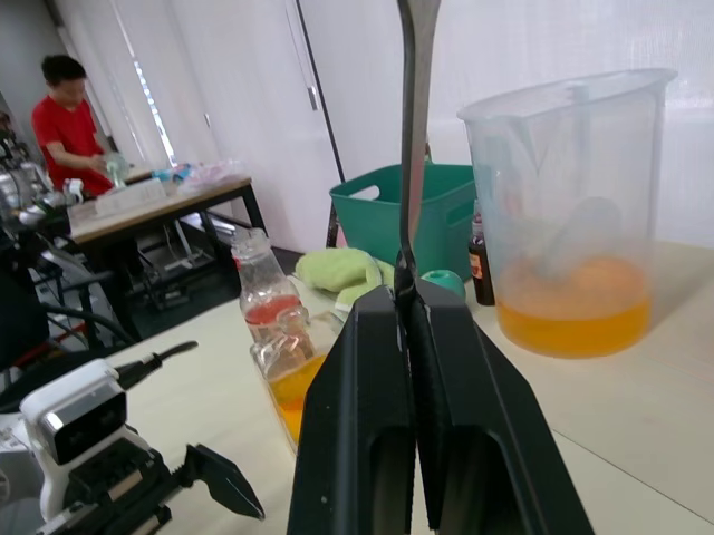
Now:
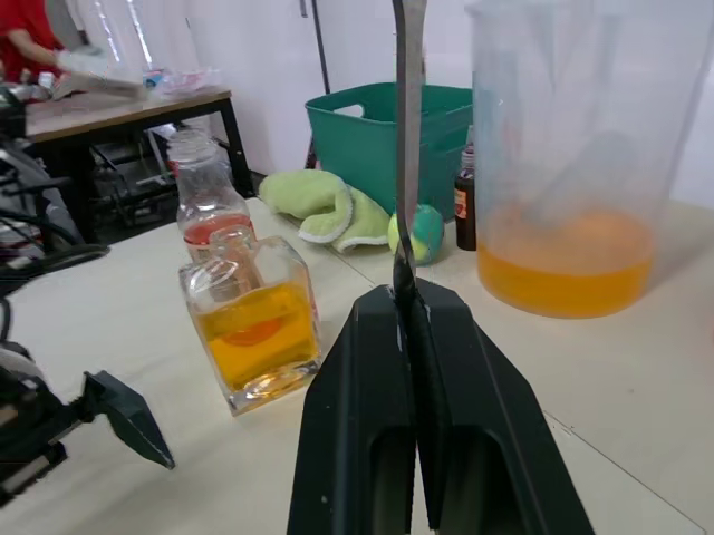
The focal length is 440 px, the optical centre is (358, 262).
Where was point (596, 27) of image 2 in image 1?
[563, 124]
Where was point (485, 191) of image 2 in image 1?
[496, 253]
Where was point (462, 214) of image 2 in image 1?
[478, 275]
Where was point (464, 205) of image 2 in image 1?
[479, 267]
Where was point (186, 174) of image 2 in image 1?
[247, 268]
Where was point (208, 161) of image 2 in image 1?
[264, 255]
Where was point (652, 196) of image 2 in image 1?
[637, 245]
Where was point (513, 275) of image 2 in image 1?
[531, 324]
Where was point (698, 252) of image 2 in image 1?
[696, 286]
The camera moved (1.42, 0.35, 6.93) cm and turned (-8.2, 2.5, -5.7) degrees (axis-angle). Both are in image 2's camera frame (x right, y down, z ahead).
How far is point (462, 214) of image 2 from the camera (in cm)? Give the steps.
Same point in image 1: (478, 275)
Lens distortion: small
Corrected for the turn = (478, 275) rotated by (8.2, -2.5, 5.7) degrees = (459, 223)
Disparity in y = 223 - 214 = 9 px, too small to triangulate
Depth by eye ≈ 49.8 cm
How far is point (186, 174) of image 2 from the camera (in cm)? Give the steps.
Same point in image 1: (247, 268)
Lens distortion: small
Corrected for the turn = (247, 268) rotated by (8.2, -2.5, 5.7) degrees = (228, 192)
Disparity in x = 228 - 186 = 42 px
Pixels from centre = 228 - 358 = -130 px
Depth = (focal length × move right - pixels from centre × move ahead) / disparity = (440 × 1.42 - (-130) × 6.93) / 42 = (624.8 - (-900.9)) / 42 = 1525.7 / 42 = 36.3 cm
